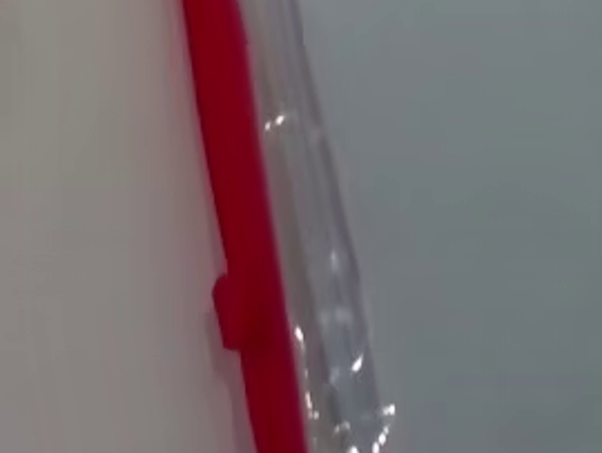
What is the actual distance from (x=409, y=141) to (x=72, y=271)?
0.067m

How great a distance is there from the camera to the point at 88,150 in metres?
0.209

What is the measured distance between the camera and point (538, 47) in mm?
256

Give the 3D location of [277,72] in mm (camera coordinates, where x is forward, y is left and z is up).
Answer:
(232, 4, 27)

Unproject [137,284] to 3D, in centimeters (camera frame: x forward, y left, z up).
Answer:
(20.4, 2.5, -0.9)

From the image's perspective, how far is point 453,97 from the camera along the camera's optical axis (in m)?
0.244

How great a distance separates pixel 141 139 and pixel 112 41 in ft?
0.059

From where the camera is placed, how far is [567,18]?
0.858 ft

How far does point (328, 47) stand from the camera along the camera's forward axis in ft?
0.782

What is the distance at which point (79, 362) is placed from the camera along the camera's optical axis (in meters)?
0.195

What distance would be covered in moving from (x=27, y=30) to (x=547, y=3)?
103 mm

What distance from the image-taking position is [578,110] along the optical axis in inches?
9.96

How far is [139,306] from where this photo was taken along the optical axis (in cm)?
20.3

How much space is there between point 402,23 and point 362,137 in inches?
1.07
